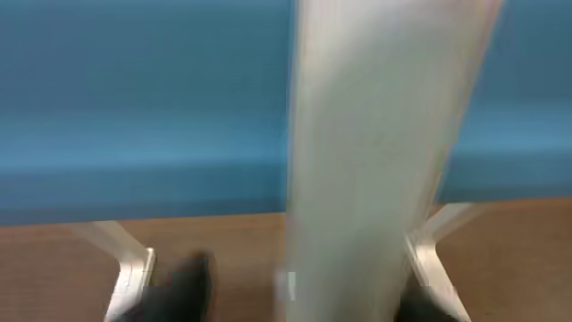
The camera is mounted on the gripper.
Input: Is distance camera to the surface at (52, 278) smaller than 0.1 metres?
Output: No
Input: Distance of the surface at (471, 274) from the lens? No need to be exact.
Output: 0.30 metres
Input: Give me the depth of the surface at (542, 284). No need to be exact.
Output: 0.29 metres
